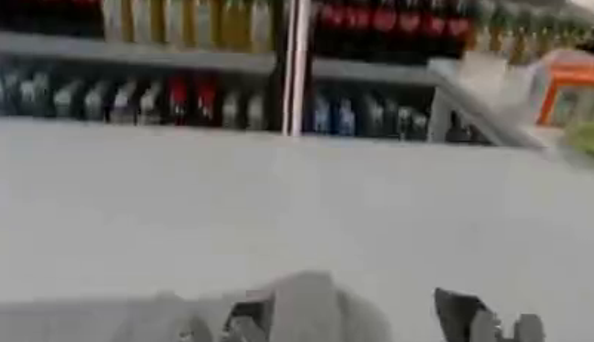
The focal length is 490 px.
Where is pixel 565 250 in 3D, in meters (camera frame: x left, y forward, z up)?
(-0.253, 0.433, -0.075)

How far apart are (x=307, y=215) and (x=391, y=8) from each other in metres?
1.009

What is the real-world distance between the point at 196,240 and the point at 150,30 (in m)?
1.020

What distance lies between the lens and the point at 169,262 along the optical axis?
14.93 inches

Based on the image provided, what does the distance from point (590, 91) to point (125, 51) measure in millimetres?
1054

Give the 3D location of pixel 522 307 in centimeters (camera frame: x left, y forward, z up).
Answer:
(-17.4, 35.6, -10.5)

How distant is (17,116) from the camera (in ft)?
4.488

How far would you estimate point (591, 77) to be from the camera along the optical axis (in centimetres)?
76.0

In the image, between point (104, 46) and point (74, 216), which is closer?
point (74, 216)

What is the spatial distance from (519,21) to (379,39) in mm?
396

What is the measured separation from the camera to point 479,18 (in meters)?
1.330

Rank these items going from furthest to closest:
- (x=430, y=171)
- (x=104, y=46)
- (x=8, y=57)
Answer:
1. (x=8, y=57)
2. (x=104, y=46)
3. (x=430, y=171)

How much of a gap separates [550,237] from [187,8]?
42.72 inches

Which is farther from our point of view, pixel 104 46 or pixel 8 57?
pixel 8 57

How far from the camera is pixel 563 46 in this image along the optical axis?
137.1 cm

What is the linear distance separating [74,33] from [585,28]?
138.3 centimetres

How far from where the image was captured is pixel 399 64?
53.41 inches

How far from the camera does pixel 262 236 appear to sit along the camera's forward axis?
42.1 centimetres

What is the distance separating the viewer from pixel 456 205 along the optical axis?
50.2 cm

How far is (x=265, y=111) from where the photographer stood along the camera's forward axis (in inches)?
56.84

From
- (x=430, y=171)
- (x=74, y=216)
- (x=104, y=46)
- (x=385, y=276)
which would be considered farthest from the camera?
(x=104, y=46)

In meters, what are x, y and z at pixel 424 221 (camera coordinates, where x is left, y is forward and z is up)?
(-0.125, 0.467, -0.049)

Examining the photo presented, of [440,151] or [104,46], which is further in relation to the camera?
[104,46]
